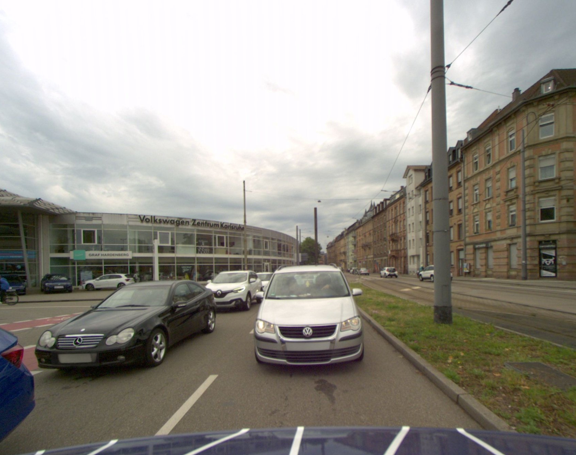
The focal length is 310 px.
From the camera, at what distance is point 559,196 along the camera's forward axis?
2511 cm

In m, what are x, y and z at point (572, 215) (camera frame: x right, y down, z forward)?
(22.95, -0.91, 24.48)

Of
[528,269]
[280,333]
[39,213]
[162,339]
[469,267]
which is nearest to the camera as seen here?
[280,333]

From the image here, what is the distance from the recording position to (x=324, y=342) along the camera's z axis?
4282 millimetres

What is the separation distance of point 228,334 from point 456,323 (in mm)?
6089

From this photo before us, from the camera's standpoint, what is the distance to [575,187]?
81.2 ft

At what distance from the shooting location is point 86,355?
435cm

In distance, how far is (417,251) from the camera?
166 ft

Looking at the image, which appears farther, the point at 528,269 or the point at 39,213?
the point at 39,213

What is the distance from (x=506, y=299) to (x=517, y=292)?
483 cm

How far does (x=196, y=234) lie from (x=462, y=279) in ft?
97.2

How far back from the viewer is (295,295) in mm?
6430

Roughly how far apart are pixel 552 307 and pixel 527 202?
19.7 metres

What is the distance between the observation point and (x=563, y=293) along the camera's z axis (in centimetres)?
1661

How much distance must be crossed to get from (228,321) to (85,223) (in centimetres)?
2659

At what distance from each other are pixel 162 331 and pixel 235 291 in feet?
20.0

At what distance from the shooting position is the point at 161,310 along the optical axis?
21.6 feet

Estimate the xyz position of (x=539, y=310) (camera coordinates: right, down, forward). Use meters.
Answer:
(8.85, 2.91, 10.27)

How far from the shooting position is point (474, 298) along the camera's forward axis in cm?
1408

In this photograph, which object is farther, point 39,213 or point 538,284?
point 39,213

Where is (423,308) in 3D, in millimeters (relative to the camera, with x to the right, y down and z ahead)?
(4749, 2848, 10391)

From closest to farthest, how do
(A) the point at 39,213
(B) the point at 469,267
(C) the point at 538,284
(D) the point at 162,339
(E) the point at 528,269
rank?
1. (D) the point at 162,339
2. (C) the point at 538,284
3. (E) the point at 528,269
4. (A) the point at 39,213
5. (B) the point at 469,267

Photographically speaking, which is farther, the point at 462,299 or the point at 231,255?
the point at 231,255
